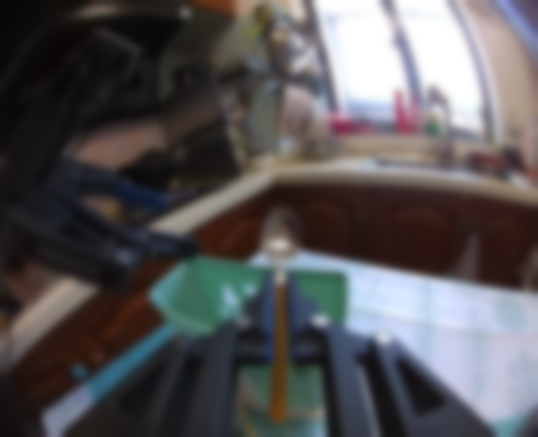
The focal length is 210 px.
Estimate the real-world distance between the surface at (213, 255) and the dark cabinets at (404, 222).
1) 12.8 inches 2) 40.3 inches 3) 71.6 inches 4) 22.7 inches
4
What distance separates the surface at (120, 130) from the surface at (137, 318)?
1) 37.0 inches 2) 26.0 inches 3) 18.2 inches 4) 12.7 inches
1
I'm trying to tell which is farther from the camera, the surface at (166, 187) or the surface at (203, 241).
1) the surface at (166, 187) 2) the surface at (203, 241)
1
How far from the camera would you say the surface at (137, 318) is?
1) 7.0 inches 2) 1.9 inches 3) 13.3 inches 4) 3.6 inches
3
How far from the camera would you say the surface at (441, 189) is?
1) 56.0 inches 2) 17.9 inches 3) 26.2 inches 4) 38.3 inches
2
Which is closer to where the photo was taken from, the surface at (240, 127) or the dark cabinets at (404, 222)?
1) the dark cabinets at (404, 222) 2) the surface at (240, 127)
1
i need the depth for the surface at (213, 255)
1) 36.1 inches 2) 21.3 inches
2
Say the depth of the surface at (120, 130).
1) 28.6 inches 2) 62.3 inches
1
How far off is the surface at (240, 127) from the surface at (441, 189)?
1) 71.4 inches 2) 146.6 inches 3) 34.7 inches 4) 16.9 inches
3
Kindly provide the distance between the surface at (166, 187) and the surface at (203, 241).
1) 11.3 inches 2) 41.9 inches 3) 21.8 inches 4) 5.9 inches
1
